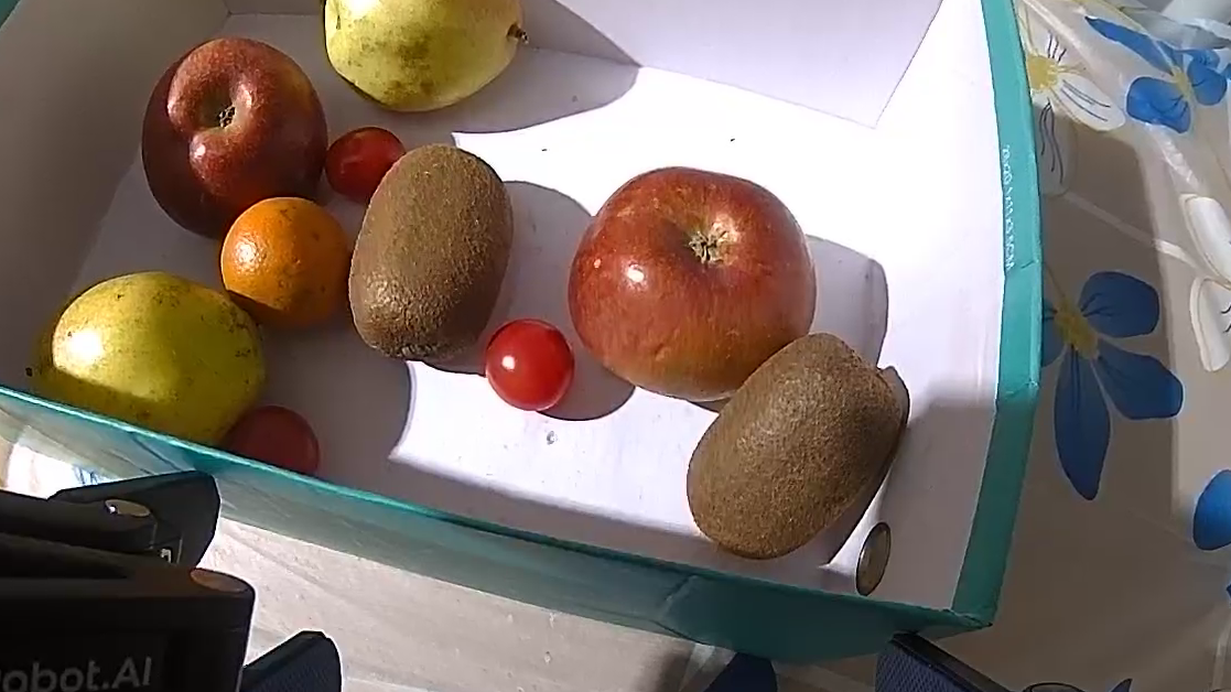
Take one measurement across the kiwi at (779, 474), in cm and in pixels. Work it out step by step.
Real size ≈ 6.3 cm
Edges: (722, 550), (867, 361)
Apparent size = √((867 - 722)² + (550 - 361)²) = 238 px
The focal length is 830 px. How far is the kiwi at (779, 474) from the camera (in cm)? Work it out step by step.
Distance = focal length · real size / apparent size = 830 · 6.3 / 238 = 22.0 cm
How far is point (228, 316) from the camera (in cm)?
21.2
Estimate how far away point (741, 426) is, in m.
0.210
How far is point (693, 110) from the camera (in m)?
0.287
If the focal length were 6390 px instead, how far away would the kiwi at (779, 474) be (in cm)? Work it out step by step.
Distance = focal length · real size / apparent size = 6390 · 6.3 / 238 = 169.1 cm
